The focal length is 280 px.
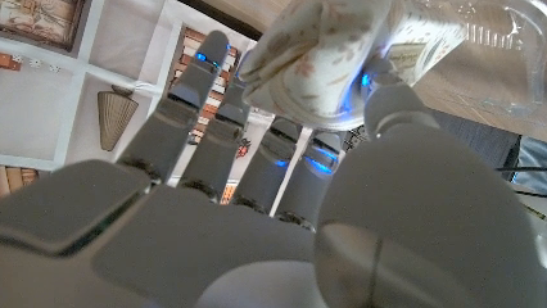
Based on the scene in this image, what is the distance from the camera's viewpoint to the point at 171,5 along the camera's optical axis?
617 mm

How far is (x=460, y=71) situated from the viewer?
401mm

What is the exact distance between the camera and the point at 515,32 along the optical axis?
232mm

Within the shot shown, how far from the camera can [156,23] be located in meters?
0.617

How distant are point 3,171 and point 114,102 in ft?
0.738

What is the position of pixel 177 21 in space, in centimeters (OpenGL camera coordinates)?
(-21.1, 27.6, -63.7)

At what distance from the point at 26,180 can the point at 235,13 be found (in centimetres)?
53.4

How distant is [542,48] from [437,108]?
644 millimetres

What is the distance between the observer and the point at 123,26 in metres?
0.594

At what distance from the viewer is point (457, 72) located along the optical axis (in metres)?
0.412

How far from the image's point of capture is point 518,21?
21.5 centimetres

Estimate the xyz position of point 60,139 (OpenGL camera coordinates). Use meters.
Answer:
(-0.435, 0.031, -0.622)

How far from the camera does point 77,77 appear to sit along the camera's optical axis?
0.596m

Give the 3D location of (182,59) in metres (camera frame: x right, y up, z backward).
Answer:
(-0.211, 0.207, -0.677)

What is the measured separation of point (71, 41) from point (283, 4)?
426mm

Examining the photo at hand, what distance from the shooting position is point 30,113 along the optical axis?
1.902ft

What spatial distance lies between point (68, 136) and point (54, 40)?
0.178 m
